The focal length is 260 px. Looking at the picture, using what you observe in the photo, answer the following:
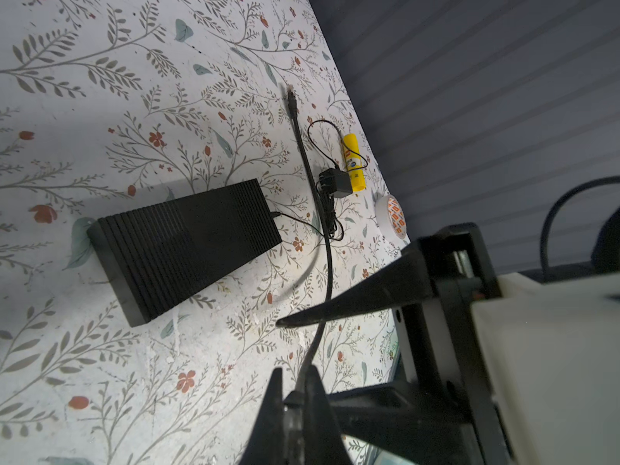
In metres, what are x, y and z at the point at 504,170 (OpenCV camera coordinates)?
(0.386, -0.115, 0.549)

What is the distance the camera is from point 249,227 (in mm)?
235

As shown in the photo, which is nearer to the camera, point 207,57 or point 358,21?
point 207,57

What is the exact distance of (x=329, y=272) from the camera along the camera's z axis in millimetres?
352

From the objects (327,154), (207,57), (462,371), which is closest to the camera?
(462,371)

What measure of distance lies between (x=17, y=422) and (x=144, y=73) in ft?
0.788

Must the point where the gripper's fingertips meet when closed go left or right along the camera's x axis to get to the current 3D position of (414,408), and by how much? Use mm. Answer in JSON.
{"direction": "right", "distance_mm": 51}

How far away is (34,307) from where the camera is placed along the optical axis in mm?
134

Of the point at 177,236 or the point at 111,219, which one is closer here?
the point at 111,219

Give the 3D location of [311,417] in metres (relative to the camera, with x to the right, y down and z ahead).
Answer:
(0.000, 0.047, 0.070)

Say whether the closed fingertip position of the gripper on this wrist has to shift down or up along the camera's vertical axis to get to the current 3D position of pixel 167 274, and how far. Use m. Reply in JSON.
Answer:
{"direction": "up", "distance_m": 0.024}

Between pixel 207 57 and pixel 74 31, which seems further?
pixel 207 57

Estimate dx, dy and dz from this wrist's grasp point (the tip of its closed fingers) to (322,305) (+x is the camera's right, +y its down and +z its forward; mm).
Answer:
(13, -17, 37)

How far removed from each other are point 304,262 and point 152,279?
0.189 metres

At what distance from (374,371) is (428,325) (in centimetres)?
30.0

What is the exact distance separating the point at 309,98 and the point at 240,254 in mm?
323

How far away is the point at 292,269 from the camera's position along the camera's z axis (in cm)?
30.5

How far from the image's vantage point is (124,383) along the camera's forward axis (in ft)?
0.517

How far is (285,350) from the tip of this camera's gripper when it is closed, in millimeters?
186

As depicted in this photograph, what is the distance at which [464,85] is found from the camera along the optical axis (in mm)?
523

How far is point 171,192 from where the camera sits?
0.213 m

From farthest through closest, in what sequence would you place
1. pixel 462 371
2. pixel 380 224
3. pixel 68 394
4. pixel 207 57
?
pixel 380 224 → pixel 207 57 → pixel 68 394 → pixel 462 371

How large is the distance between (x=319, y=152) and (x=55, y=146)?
32.6cm

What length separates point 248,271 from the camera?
256mm

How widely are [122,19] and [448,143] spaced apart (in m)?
0.578

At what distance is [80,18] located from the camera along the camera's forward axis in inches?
7.42

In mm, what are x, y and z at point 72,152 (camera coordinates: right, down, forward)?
(-160, -50, 165)
